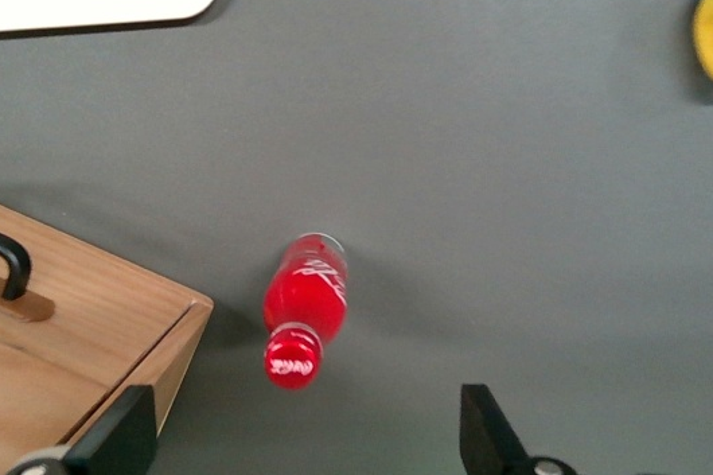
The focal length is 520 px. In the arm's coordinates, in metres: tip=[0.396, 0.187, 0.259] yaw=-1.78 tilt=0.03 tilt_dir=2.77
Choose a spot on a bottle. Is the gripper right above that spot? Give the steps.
Bottle: at (306, 296)
Going straight down, the gripper lands at: (325, 229)
Gap right in the image ≈ -0.009 m
Gap up in the image ≈ -0.018 m
Image right, in the arm's axes = (cos(yaw), sin(yaw)) = (cos(-1.78), sin(-1.78)) = (-0.208, -0.978)
Image up, in the arm's axes = (-sin(yaw), cos(yaw)) = (0.978, -0.208)
Move = gap right × image right + gap up × image up = -0.009 × (-0.208, -0.978) + (-0.018) × (0.978, -0.208) = (-0.016, 0.013) m
Goal = tip + move = (0.396, 0.187) + (-0.016, 0.013) = (0.380, 0.200) m
Length of the move = √((-0.016)² + 0.013²) = 0.021 m
Lined up (within 0.02 m)? 0.021 ≥ 0.02, so no
